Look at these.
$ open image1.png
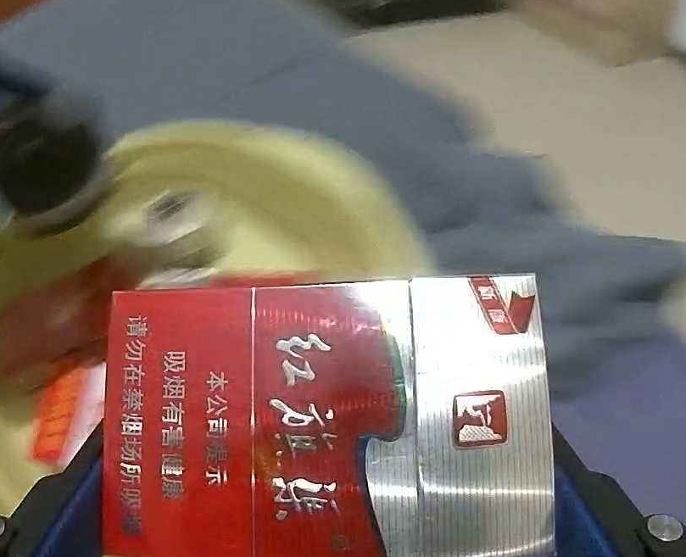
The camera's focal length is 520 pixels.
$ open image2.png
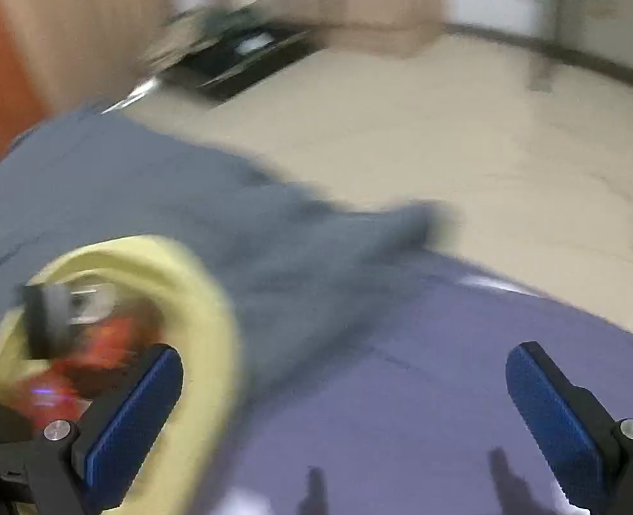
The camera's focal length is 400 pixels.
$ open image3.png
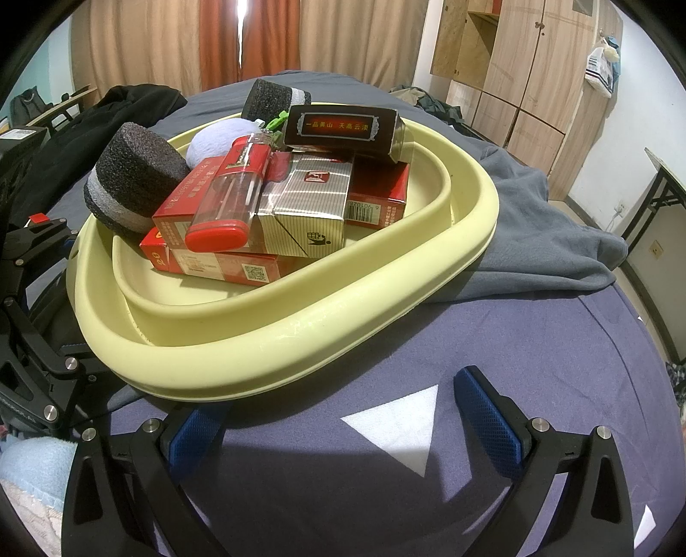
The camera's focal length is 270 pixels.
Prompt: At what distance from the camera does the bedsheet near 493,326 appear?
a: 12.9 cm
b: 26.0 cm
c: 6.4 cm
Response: a

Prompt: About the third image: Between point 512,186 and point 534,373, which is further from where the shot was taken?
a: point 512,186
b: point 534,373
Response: a

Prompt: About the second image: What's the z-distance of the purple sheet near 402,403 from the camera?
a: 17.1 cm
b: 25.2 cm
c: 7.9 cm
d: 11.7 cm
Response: b

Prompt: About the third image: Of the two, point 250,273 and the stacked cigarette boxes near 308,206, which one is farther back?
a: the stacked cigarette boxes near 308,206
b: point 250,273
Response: b

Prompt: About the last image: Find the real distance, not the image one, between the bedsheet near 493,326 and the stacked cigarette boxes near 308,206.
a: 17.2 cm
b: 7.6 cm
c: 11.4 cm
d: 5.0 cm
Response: c

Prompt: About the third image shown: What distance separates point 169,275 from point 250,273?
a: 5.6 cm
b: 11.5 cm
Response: a

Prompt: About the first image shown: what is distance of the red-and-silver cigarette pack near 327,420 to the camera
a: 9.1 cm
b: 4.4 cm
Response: a

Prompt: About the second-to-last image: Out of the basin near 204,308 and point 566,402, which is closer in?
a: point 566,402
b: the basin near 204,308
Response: a

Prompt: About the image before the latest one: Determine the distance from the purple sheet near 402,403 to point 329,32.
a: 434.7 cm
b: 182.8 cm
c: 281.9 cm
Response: b

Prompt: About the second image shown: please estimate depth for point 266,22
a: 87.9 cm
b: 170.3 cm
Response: b

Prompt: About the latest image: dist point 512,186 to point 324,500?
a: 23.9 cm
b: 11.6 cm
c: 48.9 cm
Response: a

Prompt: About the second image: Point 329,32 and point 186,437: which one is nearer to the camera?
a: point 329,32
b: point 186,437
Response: b

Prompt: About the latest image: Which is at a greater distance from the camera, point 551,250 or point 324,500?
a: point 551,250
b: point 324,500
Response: a

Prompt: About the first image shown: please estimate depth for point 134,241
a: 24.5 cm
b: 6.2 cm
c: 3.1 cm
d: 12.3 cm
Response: a

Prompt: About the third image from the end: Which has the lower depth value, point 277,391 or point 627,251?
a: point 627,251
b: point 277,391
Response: b

